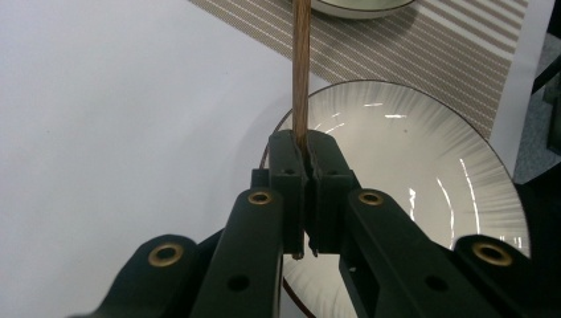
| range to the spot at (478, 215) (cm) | 20.7 |
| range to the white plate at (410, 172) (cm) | 22.2 |
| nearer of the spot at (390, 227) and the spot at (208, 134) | spot at (390, 227) |
